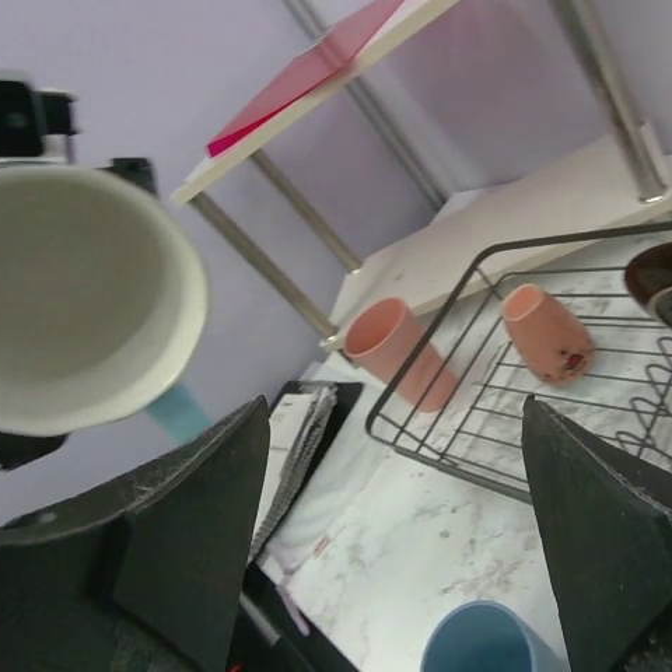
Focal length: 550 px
Operator: If a loop walks image rows from top to bottom, which of the blue cup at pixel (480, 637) or the pink mug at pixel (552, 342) does it hit last?
Robot: The blue cup
Operator: If you were moving the pink mug instead, would you move it right or left, as the camera sees it, to put it dead centre?
Robot: Left
Operator: A stop to keep the pink mug from being shoved away by the gripper should go on which side of the pink mug, right or left, in the camera's view?
Robot: Right
Operator: If a hook dragged the blue cup horizontally until it reached the nearer side edge of the picture, would it move right or left?
Robot: Right
Operator: If the picture were mirrored top-to-bottom, would the pink mug then sit nearer the bottom edge than the blue cup?
Robot: Yes
